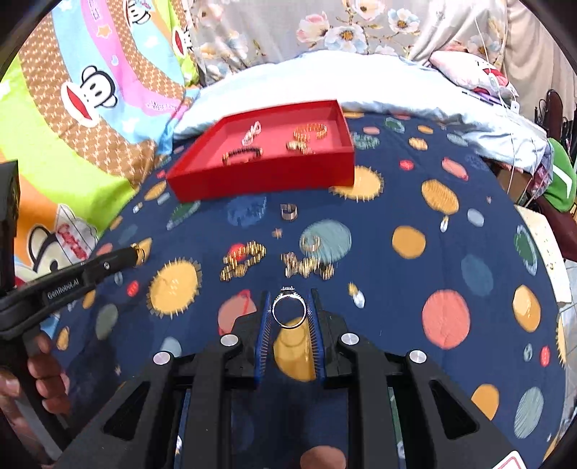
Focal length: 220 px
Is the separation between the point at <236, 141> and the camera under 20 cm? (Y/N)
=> N
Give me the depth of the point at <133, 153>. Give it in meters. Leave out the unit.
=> 0.407
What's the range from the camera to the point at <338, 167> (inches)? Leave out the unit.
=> 9.0
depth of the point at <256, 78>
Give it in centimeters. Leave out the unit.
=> 76.0
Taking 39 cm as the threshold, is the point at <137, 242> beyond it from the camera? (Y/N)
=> N
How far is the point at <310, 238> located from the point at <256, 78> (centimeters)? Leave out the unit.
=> 89.9
